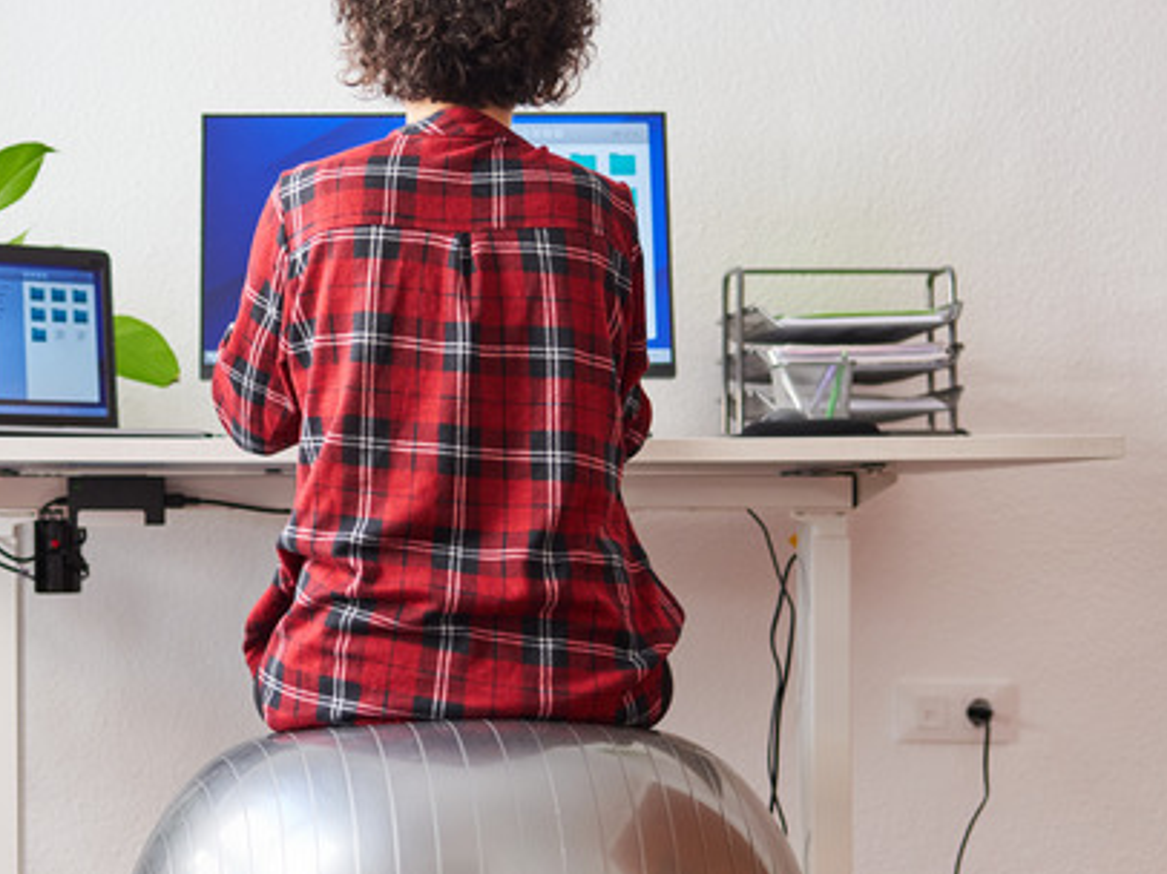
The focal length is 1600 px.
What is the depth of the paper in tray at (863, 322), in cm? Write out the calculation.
Edge pixels: (738, 326), (955, 321)
Physical size ≈ 28.5 cm
Size in pixels = √((955 − 738)² + (326 − 321)²) = 217 px
Depth = focal length × physical size ÷ size in pixels = 1600 × 28.5 ÷ 217 = 210.1 cm
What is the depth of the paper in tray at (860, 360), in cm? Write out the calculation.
Edge pixels: (745, 363), (954, 359)
Physical size ≈ 27.4 cm
Size in pixels = √((954 − 745)² + (363 − 359)²) = 209 px
Depth = focal length × physical size ÷ size in pixels = 1600 × 27.4 ÷ 209 = 209.8 cm
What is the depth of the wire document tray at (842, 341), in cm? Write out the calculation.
Edge pixels: (721, 347), (964, 347)
Physical size ≈ 31.9 cm
Size in pixels = 964 − 721 = 243 px
Depth = focal length × physical size ÷ size in pixels = 1600 × 31.9 ÷ 243 = 210.0 cm
